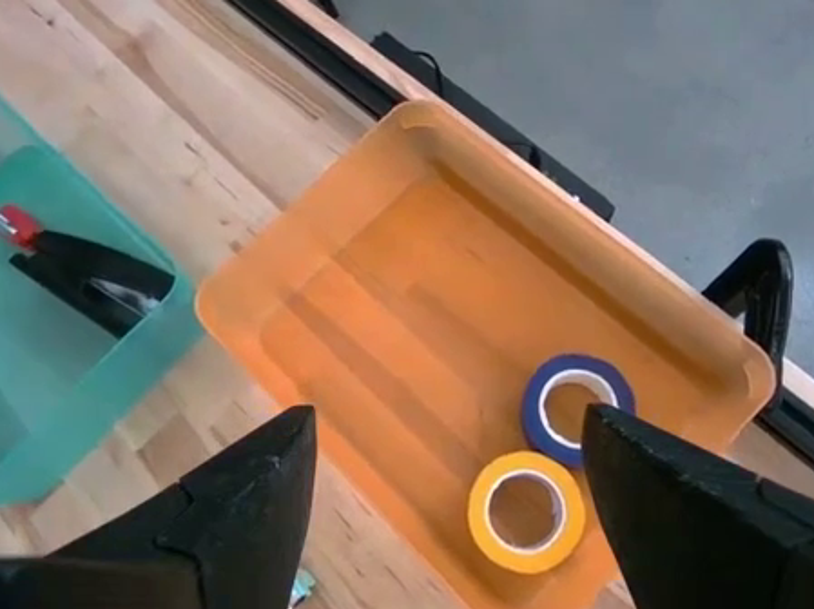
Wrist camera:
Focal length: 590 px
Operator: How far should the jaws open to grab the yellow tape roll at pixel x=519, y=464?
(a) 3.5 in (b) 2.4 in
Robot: b
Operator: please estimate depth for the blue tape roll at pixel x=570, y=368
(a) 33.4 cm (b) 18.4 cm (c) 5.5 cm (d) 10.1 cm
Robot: a
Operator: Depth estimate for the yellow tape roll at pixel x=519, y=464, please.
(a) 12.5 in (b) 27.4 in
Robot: a
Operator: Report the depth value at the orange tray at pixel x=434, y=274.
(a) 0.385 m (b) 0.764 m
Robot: a
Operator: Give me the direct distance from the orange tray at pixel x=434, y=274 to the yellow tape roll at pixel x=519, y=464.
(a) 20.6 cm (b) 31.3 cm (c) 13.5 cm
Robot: c
